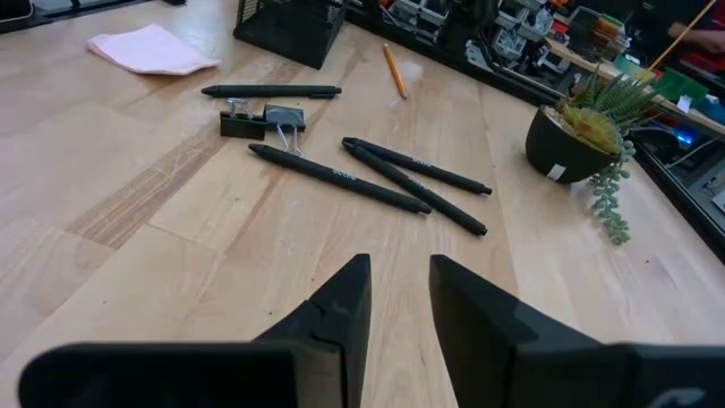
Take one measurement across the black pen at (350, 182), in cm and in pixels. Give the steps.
True size ≈ 14.4 cm
Endpoints: (249, 147), (431, 211)
Size in pixels = √((431 - 249)² + (211 - 147)²) = 193 px
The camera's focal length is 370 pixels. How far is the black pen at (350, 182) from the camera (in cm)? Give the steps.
Distance = focal length · true size / size in pixels = 370 · 14.4 / 193 = 27.6 cm
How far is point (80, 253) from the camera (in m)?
0.17
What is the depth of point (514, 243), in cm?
30.4
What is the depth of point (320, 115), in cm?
34.8
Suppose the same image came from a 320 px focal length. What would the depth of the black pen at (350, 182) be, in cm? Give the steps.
Distance = focal length · true size / size in pixels = 320 · 14.4 / 193 = 23.9 cm
